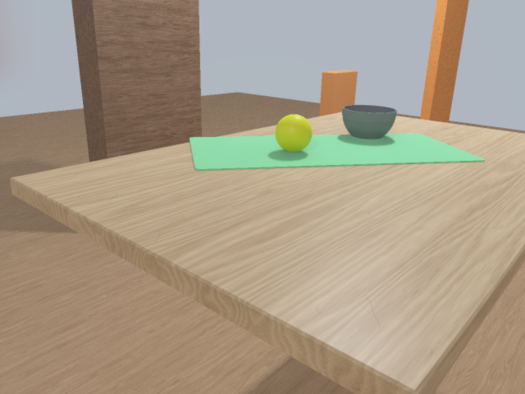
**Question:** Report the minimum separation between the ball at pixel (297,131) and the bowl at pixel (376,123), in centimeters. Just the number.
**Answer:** 14.0

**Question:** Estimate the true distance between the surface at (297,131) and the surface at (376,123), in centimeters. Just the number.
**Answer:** 21.5

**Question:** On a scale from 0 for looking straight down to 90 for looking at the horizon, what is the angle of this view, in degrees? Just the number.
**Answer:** 70

